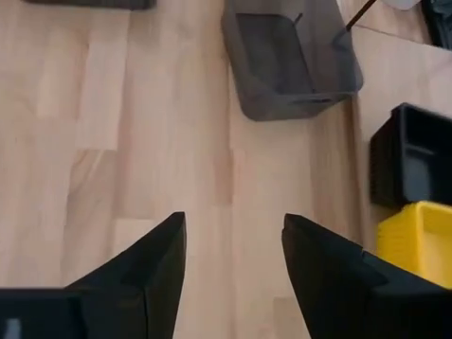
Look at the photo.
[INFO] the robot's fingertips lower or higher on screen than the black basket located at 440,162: lower
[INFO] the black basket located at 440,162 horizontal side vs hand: right
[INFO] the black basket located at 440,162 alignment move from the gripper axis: right: 29.3 cm, then down: 7.6 cm
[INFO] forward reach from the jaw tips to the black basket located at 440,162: 28.5 cm
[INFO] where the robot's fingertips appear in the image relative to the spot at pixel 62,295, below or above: above
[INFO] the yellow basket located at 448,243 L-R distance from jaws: right: 27.1 cm
